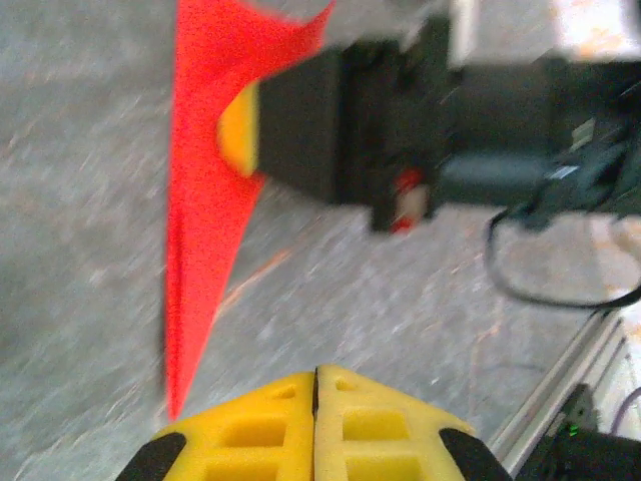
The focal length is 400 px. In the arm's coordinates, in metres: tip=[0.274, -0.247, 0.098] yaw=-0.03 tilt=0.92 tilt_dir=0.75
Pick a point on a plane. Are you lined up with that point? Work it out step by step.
Plane: at (205, 210)
Where the gripper would land if it went straight down: (175, 352)
Gap right in the image ≈ 0.012 m
Gap up in the image ≈ 0.060 m
Image right, in the arm's axes = (cos(yaw), sin(yaw)) = (cos(-0.03), sin(-0.03)) = (1.000, -0.030)
Image up, in the arm's axes = (-sin(yaw), cos(yaw)) = (0.030, 1.000)
Move = gap right × image right + gap up × image up = 0.012 × (1.000, -0.030) + 0.060 × (0.030, 1.000) = (0.014, 0.060) m
New position = tip + move = (0.274, -0.247) + (0.014, 0.060) = (0.288, -0.187) m
Length of the move = √(0.014² + 0.060²) = 0.062 m
Lined up (within 0.02 m)? 0.062 ≥ 0.02, so no
